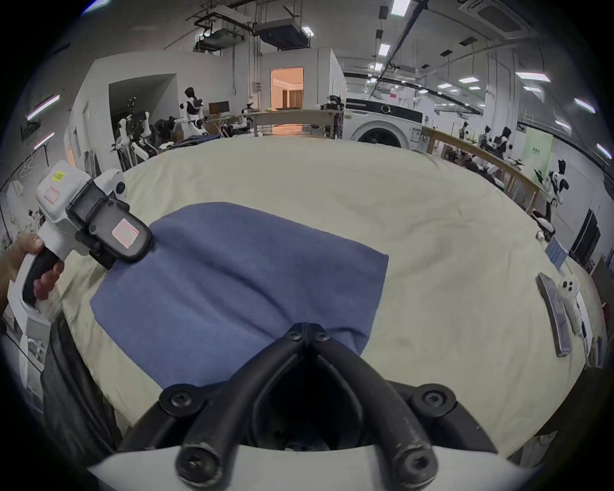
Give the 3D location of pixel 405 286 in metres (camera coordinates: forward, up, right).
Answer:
(0.149, -0.038, 0.090)

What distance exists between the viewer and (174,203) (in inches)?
10.51

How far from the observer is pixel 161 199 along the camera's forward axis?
0.281m

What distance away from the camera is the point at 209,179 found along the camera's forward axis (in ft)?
1.126

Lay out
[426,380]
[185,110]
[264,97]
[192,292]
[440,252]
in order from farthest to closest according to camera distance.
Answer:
[264,97] > [185,110] > [440,252] > [192,292] > [426,380]

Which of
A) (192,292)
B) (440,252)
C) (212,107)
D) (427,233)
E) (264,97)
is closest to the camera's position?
(192,292)

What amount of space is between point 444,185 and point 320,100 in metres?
6.124

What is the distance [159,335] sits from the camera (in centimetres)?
9.5

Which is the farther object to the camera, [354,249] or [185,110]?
[185,110]

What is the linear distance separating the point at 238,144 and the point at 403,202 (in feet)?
2.357

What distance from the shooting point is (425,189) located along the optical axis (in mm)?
331

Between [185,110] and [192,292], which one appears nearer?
[192,292]

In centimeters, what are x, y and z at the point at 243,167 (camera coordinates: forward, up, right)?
(39.8, 19.0, -15.3)

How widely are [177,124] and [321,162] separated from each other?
205.42 inches

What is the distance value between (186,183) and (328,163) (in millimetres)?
345

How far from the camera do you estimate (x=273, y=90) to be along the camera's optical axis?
463.3cm

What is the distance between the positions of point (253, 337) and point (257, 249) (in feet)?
0.227

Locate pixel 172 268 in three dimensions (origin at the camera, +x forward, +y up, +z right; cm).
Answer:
(13.6, -2.1, -12.3)

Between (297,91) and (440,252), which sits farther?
(297,91)

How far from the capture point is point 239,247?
14.4cm

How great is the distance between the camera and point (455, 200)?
30.2 cm

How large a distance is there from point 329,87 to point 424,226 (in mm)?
6443

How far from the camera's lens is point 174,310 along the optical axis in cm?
11.1
